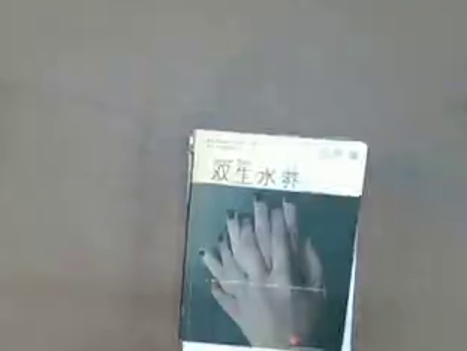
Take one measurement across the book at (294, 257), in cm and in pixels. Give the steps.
Physical size ~ 16.8 cm
Edges: (186, 250), (355, 261)
Size in pixels = sqrt((355 - 186)**2 + (261 - 250)**2) = 169 px
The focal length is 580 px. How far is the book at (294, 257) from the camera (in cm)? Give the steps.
Depth = focal length * physical size / size in pixels = 580 * 16.8 / 169 = 57.7 cm
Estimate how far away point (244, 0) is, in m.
0.59
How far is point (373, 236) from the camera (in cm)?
61.9
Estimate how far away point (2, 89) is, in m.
0.61
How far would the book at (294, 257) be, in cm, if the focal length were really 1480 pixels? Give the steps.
Depth = focal length * physical size / size in pixels = 1480 * 16.8 / 169 = 147.1 cm
